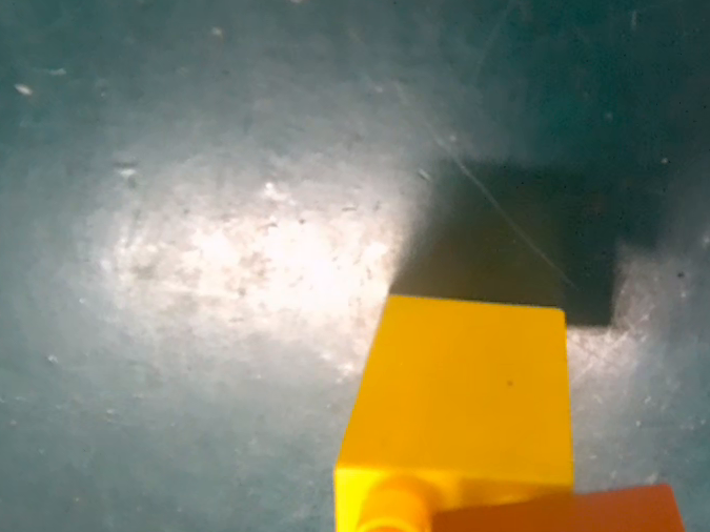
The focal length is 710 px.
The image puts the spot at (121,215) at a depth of 13cm.
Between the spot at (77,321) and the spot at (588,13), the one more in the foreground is the spot at (588,13).
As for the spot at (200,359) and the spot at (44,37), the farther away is the spot at (200,359).
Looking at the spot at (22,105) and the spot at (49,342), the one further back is the spot at (49,342).
